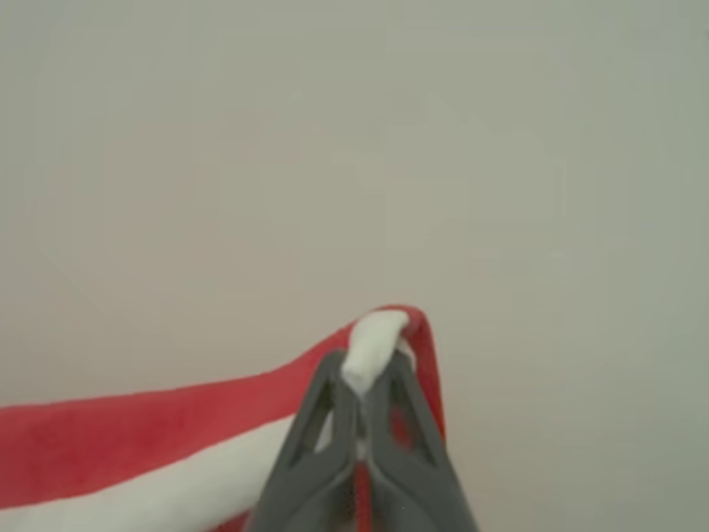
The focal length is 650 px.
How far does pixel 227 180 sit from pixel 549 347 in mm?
128

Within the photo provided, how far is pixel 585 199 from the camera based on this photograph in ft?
0.69

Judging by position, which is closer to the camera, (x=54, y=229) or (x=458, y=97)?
(x=458, y=97)

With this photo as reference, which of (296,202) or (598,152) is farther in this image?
(296,202)

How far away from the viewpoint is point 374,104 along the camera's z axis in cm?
22.0

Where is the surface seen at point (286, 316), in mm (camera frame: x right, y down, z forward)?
(-25, 19, 239)

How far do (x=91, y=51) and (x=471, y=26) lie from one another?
0.13 meters

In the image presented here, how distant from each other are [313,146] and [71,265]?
10.8cm

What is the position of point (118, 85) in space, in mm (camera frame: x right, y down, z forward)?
(-82, -63, 238)

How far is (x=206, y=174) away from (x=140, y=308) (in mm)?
59

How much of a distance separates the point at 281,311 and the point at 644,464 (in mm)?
144

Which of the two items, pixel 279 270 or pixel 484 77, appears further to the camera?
pixel 279 270

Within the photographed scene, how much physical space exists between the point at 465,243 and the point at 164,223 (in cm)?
11.1

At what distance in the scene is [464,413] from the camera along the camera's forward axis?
0.23 meters

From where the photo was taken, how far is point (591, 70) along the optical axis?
0.668 feet

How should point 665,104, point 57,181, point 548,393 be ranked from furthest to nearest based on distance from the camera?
1. point 57,181
2. point 548,393
3. point 665,104

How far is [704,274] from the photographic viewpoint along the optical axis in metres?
0.20

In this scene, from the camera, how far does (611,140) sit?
0.20 meters

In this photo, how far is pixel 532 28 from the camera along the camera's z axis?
206 millimetres

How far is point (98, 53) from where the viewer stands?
238mm

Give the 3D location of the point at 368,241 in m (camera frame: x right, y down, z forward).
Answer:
(0.005, -0.008, 0.228)

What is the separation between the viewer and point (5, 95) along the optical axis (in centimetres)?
24.9

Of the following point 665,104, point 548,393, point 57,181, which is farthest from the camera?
point 57,181
